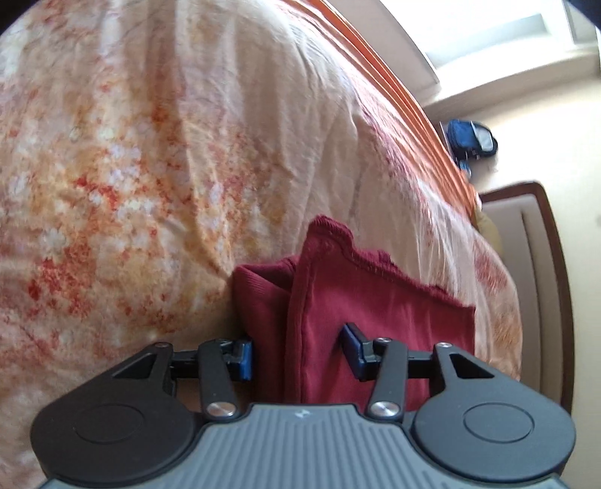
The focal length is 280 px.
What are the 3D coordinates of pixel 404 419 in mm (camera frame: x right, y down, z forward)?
(24, 38, 57)

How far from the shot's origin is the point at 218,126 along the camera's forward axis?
0.115 metres

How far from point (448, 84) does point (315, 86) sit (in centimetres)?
269.8

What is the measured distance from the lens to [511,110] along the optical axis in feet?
5.669

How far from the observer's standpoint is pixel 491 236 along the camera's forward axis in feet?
4.267

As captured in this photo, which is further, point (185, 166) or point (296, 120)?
point (296, 120)

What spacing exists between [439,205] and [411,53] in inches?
86.62

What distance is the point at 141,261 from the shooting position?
0.287ft

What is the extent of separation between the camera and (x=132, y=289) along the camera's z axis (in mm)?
84

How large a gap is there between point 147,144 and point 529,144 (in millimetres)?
2586

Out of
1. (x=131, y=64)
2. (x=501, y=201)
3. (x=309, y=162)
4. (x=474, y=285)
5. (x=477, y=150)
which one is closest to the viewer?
(x=131, y=64)

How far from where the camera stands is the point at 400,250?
0.821 feet

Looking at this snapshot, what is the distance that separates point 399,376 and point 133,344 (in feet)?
0.294

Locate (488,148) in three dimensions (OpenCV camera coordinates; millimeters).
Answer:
(1507, -931, 1765)

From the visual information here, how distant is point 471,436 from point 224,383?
0.065 metres

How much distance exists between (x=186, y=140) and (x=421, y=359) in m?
0.129

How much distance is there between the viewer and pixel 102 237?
76 mm

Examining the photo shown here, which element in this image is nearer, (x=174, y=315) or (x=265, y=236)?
(x=174, y=315)

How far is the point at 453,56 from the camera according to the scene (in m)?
2.043

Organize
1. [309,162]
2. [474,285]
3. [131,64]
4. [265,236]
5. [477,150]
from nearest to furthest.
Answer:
[131,64], [265,236], [309,162], [474,285], [477,150]

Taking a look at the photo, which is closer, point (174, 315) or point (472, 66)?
point (174, 315)

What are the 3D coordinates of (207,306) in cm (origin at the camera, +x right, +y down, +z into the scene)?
(-4.0, 1.8, 11.0)

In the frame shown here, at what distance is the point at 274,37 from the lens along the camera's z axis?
13.6 cm
